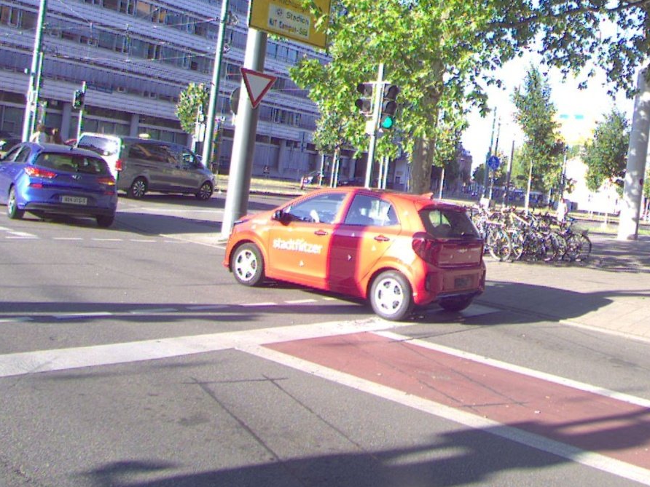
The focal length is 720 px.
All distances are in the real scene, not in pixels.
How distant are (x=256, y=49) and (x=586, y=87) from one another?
63.1 metres

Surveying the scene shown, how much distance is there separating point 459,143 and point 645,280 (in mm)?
34795

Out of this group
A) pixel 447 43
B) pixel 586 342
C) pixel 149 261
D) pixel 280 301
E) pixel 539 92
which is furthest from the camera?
pixel 539 92

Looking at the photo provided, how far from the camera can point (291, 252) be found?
31.3 ft

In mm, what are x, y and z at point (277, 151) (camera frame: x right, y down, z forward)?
(-4954, -9921, 82140)

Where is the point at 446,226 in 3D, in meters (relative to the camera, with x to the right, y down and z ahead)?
(1.46, -0.19, 8.54)

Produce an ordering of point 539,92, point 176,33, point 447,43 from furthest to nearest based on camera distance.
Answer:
point 176,33, point 539,92, point 447,43

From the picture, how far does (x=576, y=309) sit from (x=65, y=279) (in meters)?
6.75

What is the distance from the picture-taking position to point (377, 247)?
8.65 m

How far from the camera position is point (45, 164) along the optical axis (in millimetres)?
14590

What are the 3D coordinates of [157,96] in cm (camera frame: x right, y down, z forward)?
(-1481, -1304, 6935)

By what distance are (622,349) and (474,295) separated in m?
1.90

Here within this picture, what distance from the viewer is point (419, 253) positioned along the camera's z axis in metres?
8.29

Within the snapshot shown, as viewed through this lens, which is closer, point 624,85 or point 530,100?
point 624,85

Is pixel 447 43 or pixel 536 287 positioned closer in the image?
pixel 536 287

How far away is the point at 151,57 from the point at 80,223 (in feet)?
182

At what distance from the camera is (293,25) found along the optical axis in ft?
50.2

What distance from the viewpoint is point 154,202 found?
24.3 m

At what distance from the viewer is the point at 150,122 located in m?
70.5

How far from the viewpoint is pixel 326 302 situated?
9.50 m

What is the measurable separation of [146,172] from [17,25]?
42.8m

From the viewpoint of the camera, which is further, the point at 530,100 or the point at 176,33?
the point at 176,33

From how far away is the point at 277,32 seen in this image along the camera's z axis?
49.5ft
